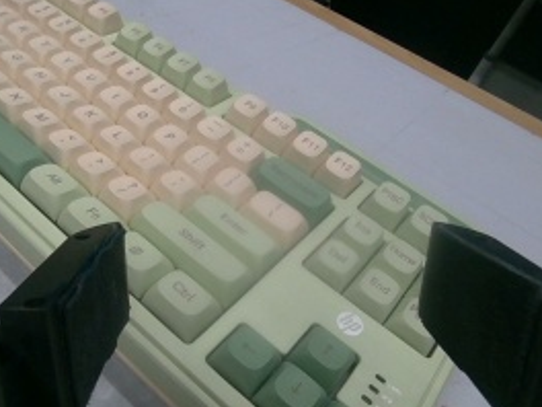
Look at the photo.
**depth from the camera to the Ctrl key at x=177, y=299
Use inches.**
Estimated at 5.9 in.

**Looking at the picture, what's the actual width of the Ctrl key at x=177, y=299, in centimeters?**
Just about 2.2 cm.

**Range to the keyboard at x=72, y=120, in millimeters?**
The depth is 202 mm.

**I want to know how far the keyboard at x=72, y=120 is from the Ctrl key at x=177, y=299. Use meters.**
0.105 m

